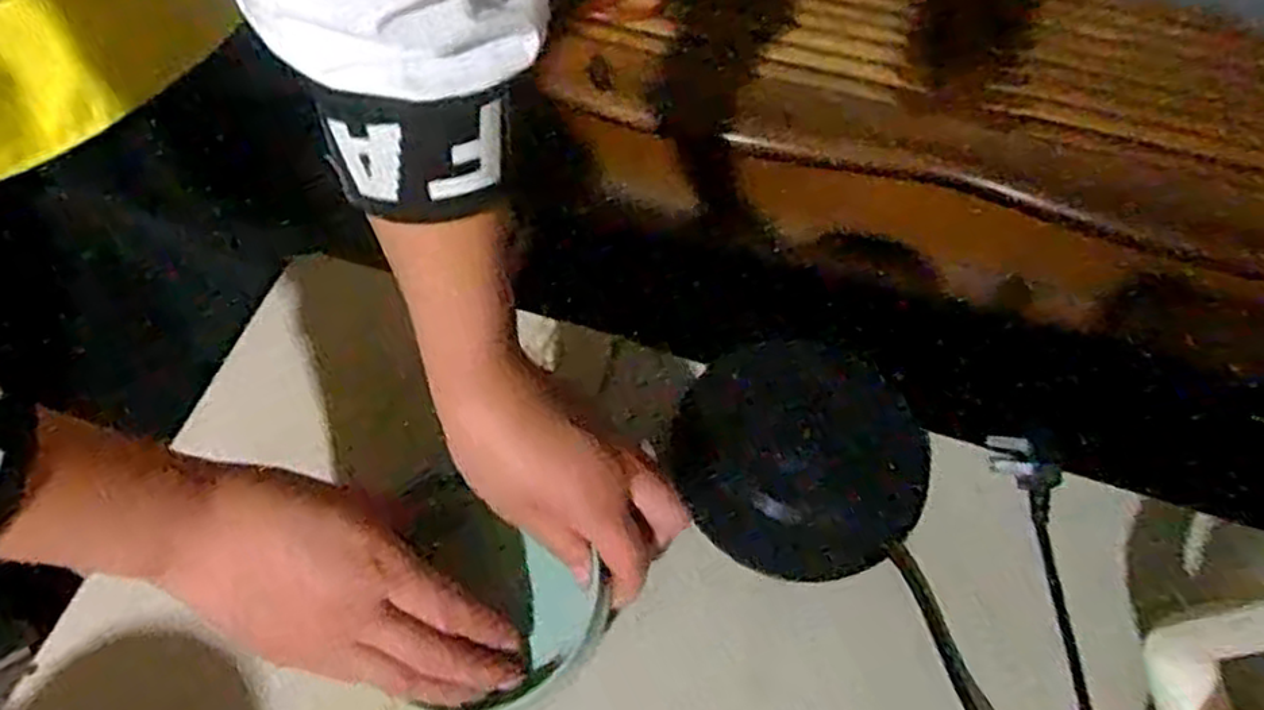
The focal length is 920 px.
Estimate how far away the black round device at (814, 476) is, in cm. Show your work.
Opposite edges: (663, 461), (931, 461)
Real size ≈ 16.0 cm
Apparent size = 931 - 663 = 268 px
Depth = focal length * real size / apparent size = 920 * 16.0 / 268 = 54.9 cm
